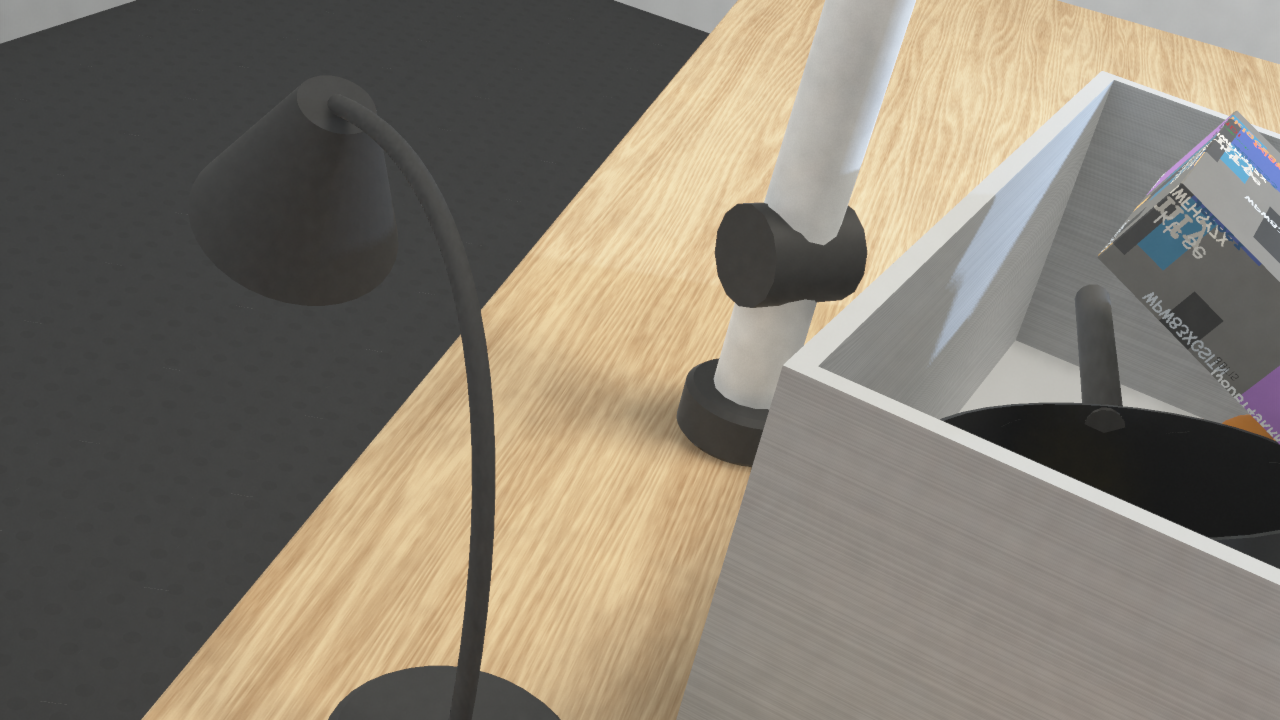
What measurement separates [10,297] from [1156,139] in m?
1.924

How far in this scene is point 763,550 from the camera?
745 mm

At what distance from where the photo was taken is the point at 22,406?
7.642 ft

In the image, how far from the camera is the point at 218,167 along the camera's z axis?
0.856m

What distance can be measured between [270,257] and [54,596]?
4.345 ft

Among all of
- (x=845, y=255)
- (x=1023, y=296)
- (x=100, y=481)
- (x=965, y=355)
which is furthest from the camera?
(x=100, y=481)

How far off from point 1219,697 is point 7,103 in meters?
2.933

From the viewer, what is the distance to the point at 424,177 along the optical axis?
0.736 m

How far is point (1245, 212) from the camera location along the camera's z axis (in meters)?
0.842

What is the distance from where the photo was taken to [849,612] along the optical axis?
0.736 meters

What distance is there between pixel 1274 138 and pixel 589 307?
490mm

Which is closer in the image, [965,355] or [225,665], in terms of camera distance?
[225,665]

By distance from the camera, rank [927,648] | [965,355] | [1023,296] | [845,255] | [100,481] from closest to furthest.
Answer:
1. [927,648]
2. [845,255]
3. [965,355]
4. [1023,296]
5. [100,481]

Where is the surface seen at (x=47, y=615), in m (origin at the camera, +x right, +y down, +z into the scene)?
(-0.705, 0.304, 1.979)

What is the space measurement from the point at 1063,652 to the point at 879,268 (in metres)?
0.693

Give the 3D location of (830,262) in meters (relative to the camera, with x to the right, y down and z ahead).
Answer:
(0.114, -0.058, 0.997)

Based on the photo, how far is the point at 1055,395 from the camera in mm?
1223

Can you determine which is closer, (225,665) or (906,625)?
(906,625)

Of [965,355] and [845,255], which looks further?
[965,355]

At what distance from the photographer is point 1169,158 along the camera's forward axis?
1187 mm

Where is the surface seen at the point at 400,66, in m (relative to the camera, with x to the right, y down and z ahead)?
(-0.540, -0.662, 3.755)

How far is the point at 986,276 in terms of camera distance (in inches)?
40.52

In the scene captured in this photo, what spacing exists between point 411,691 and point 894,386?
1.004 ft
